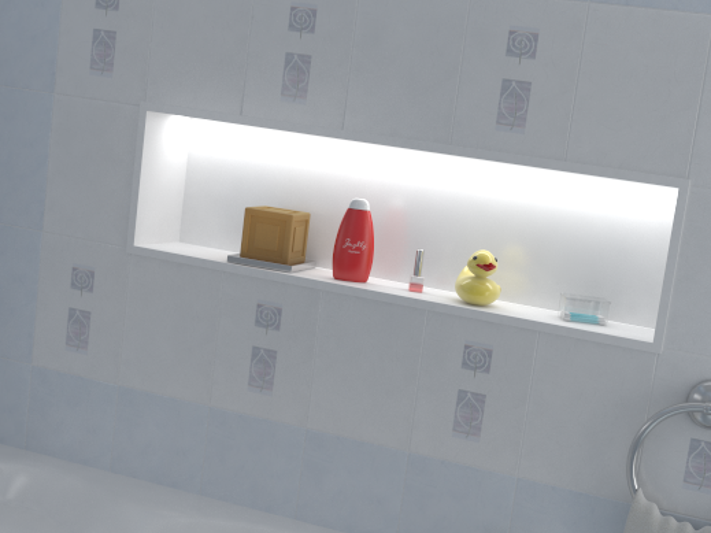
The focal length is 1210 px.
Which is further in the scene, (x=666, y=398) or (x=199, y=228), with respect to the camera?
(x=199, y=228)

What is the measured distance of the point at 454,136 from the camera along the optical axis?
102 inches

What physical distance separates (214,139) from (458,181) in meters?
0.64

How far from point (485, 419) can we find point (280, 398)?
0.49 metres

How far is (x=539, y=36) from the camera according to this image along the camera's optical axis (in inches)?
98.3

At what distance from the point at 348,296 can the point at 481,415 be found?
40cm

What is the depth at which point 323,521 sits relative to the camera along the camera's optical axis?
2.77 m

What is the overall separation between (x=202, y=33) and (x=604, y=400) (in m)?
1.22

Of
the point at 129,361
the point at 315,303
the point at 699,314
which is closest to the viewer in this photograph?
the point at 699,314

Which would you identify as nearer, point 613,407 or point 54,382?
point 613,407

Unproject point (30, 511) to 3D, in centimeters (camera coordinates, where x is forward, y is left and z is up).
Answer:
(291, 77, -58)

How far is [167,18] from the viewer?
2.85 metres

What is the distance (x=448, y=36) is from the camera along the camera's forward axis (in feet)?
8.46

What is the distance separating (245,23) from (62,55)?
50 centimetres

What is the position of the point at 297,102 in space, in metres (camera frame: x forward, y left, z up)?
(2.73, 0.13, 0.36)

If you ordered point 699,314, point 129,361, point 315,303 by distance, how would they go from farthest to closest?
1. point 129,361
2. point 315,303
3. point 699,314

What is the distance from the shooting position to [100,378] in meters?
2.99

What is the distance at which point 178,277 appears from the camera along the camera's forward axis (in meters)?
2.88

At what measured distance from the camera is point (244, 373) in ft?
9.27

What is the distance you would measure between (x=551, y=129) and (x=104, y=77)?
3.57 ft

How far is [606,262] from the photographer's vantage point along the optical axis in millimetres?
2660

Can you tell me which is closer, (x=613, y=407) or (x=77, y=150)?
(x=613, y=407)

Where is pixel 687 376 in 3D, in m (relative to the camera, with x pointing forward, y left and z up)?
(2.41, -0.67, -0.22)
